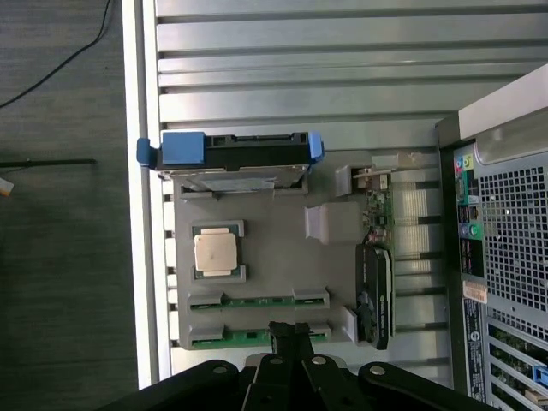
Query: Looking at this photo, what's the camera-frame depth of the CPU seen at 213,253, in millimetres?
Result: 349 millimetres
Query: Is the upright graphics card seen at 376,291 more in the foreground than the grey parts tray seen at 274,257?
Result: yes
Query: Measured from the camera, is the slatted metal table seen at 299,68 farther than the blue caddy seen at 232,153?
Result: yes
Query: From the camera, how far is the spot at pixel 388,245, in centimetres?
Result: 29.8 centimetres
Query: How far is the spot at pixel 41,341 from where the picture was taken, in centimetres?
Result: 117.9 centimetres
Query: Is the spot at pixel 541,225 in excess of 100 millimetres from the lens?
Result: yes
